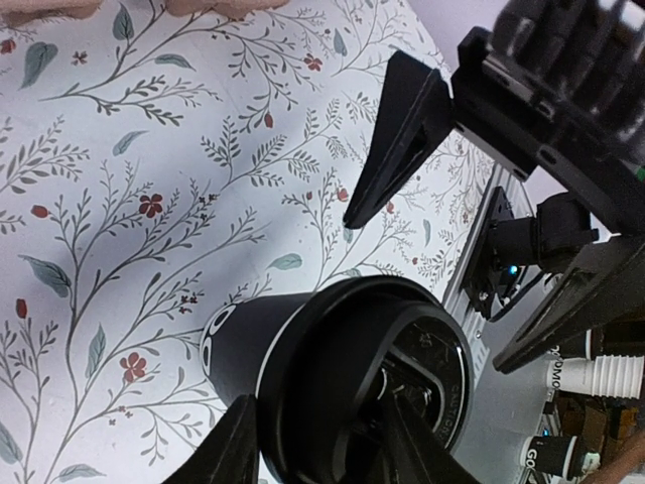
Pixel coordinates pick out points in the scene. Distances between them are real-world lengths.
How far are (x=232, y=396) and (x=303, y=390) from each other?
2.11 inches

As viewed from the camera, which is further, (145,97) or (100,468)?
(145,97)

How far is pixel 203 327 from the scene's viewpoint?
183 mm

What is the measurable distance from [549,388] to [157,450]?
76.6 cm

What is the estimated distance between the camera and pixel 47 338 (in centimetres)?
12.8

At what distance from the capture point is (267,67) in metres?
0.233

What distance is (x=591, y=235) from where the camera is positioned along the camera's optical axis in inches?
11.23

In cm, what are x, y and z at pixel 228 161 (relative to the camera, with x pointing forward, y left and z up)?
(20.6, 5.7, 4.7)

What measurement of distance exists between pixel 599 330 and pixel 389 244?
1.800 ft

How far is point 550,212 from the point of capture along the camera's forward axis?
0.332 metres

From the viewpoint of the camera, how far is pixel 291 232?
229 millimetres

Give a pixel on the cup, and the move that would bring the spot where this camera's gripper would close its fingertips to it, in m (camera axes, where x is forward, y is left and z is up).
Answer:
(253,348), offset (0.026, 0.024, 0.011)

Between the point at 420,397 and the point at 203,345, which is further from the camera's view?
the point at 203,345

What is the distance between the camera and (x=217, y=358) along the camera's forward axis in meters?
0.147

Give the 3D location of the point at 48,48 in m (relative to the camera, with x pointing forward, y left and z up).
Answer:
(0.136, 0.158, 0.109)

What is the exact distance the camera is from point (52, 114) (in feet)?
0.457

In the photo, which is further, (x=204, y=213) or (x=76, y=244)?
(x=204, y=213)

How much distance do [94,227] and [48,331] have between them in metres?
0.059
